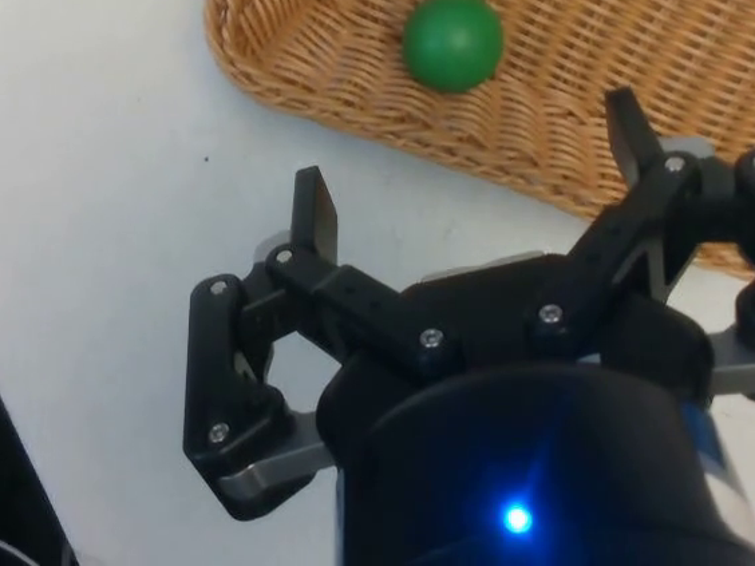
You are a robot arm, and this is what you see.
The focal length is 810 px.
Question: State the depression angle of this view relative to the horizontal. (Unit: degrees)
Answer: 58 deg.

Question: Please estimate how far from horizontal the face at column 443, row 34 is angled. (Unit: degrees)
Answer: 21 deg.

